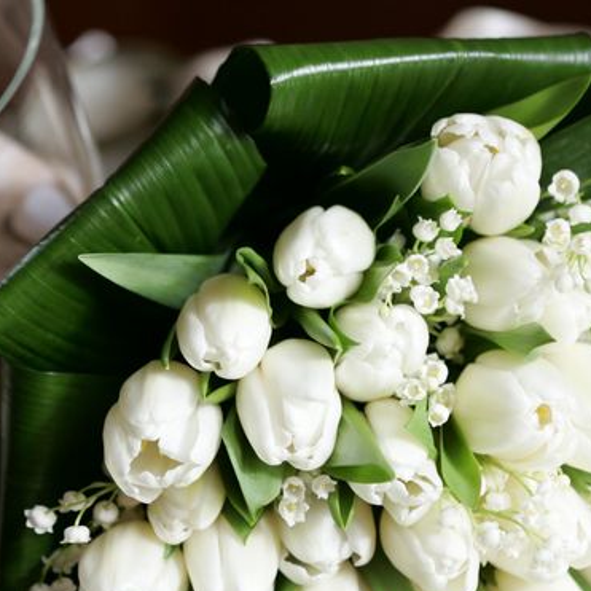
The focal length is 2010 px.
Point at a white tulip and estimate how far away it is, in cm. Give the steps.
Pixel: (160, 432)
Edge pixels: (136, 497), (185, 365)
Span in the image = sqrt((185 - 136)^2 + (497 - 365)^2) = 141 px
True span: about 4.7 cm
Distance from the camera = focal length * true span / span in the image = 2010 * 4.7 / 141 = 67.0 cm
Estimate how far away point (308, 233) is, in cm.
67.0
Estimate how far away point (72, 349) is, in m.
0.715
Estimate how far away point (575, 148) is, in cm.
72.2
